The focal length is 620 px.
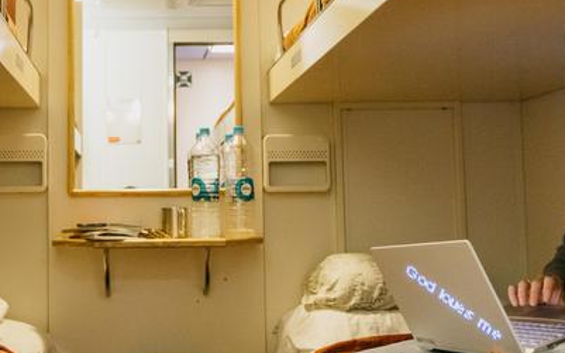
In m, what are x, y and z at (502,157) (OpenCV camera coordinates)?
(0.74, -0.06, 2.25)

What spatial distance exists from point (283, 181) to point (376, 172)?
32 cm

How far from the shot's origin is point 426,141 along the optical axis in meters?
2.20

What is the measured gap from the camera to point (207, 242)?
1.81 meters

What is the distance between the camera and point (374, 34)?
4.53 feet

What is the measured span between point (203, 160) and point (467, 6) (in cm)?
106

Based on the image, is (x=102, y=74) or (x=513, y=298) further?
(x=102, y=74)

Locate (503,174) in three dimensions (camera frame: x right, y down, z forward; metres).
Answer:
(0.75, -0.01, 2.24)

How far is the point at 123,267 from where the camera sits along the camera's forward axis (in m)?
1.94

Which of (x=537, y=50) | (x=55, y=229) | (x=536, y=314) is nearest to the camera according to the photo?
(x=536, y=314)

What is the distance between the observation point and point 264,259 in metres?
2.03

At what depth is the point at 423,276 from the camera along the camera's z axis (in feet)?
3.96

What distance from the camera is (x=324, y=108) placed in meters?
2.13

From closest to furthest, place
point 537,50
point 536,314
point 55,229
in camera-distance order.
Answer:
point 536,314 < point 537,50 < point 55,229

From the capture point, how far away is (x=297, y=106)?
211cm

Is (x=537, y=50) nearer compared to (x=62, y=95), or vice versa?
(x=537, y=50)

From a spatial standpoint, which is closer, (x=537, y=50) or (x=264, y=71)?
(x=537, y=50)

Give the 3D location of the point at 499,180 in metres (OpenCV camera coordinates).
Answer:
(0.73, 0.01, 2.24)

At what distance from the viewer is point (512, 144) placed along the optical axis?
2253mm

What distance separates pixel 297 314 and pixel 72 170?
0.84m

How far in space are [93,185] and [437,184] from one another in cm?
116

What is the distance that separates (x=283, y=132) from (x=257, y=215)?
294 mm

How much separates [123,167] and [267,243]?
1.75 feet
